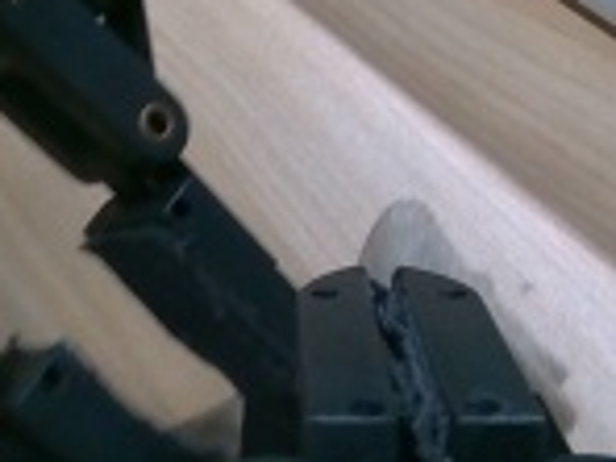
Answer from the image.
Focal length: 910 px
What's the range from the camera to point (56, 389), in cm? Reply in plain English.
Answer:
The z-distance from the camera to point (56, 389) is 10.2 cm.
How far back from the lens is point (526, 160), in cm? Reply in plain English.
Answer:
Point (526, 160) appears at a camera distance of 19.4 cm.
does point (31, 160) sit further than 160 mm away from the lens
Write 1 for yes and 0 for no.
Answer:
1
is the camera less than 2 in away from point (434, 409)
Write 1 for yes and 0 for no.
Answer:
0
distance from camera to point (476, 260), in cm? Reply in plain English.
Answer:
Point (476, 260) has a depth from the camera of 18.3 cm.
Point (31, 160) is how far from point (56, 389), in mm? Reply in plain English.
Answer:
The straight-line distance between point (56, 389) and point (31, 160) is 118 mm.
